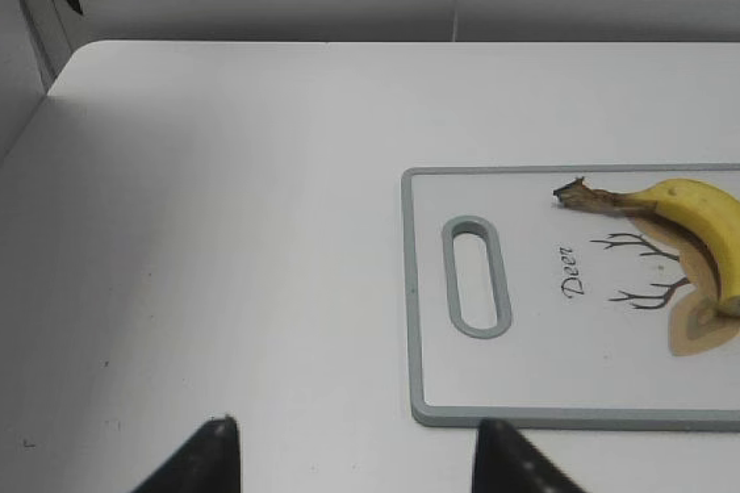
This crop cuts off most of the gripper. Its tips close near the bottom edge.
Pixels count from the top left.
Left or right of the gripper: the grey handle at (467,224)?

right

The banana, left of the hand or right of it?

right

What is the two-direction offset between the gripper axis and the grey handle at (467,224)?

right by 8.6 cm, down by 4.6 cm

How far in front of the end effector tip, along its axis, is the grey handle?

36.4 cm

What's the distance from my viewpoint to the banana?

44.2 cm

